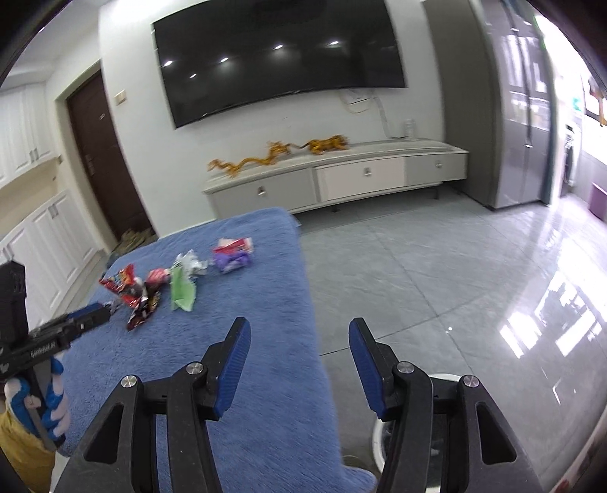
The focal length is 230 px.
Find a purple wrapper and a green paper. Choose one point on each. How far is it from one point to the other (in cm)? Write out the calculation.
Purple wrapper: pixel (231, 262), depth ≈ 40.5 cm
Green paper: pixel (182, 290), depth ≈ 34.4 cm
Offset in the image plane ≈ 8.4 cm
Depth offset = 40.5 - 34.4 = 6.1 cm
Distance = √(offset in the image plane² + depth offset²) = √(8.4² + 6.1²) = 10.4 cm
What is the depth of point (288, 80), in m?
1.096
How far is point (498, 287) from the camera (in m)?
0.778
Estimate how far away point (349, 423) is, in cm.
54.8
